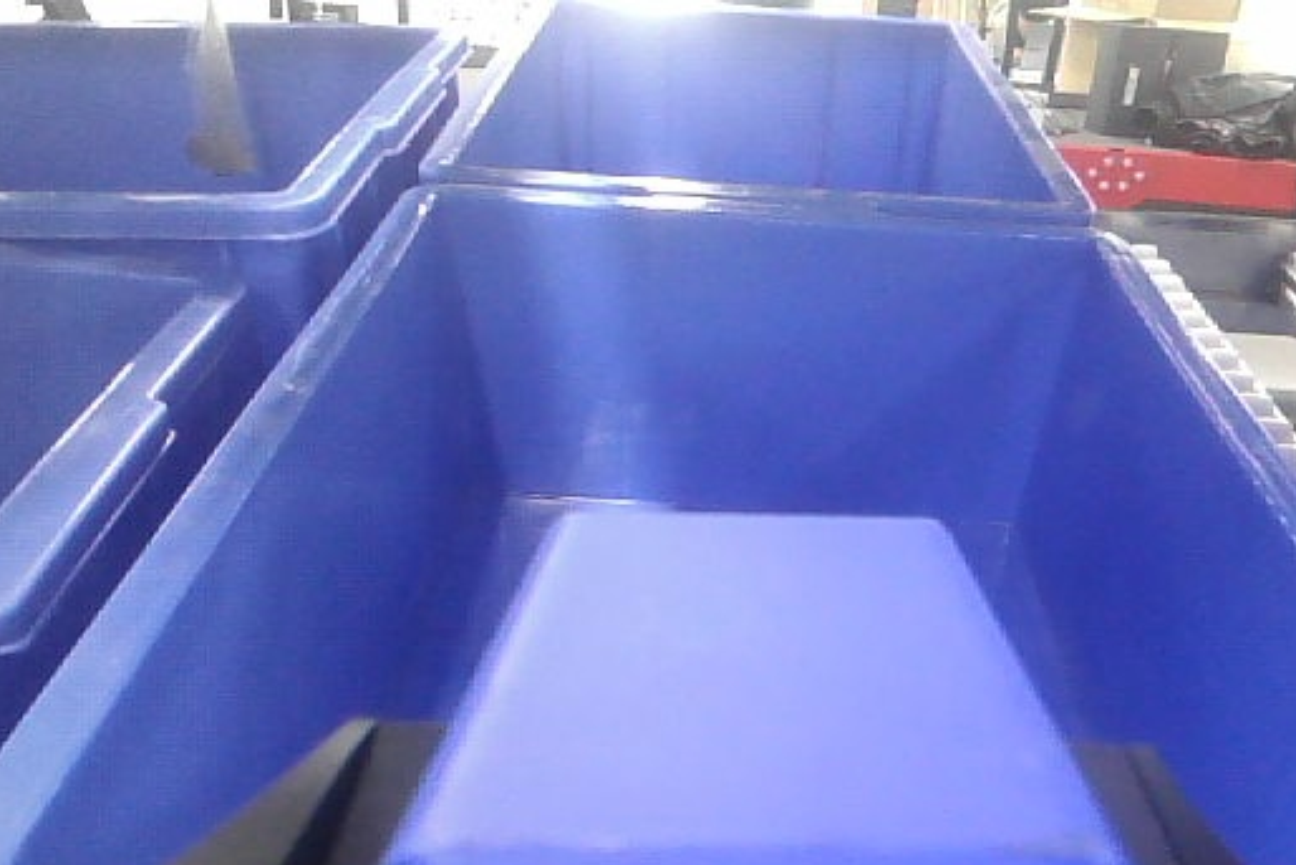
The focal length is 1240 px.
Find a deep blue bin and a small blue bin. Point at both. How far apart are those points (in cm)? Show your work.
Deep blue bin: pixel (717, 102), depth ≈ 98.8 cm
Small blue bin: pixel (66, 124), depth ≈ 77.7 cm
Difference across the image ≈ 41.3 cm
Depth difference = 98.8 - 77.7 = 21.1 cm
Total distance = √(difference across the image² + depth difference²) = √(41.3² + 21.1²) = 46.4 cm
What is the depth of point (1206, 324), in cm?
71.9
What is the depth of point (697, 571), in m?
0.106
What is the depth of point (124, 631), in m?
0.306
